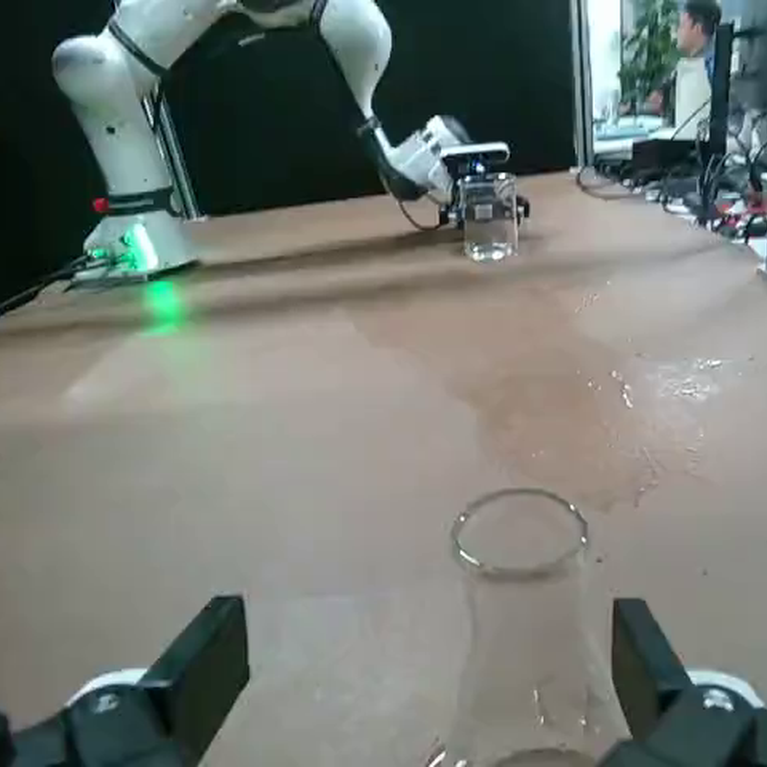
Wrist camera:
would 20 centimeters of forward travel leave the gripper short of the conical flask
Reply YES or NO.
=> NO
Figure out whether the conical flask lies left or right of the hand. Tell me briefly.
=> Easy: right.
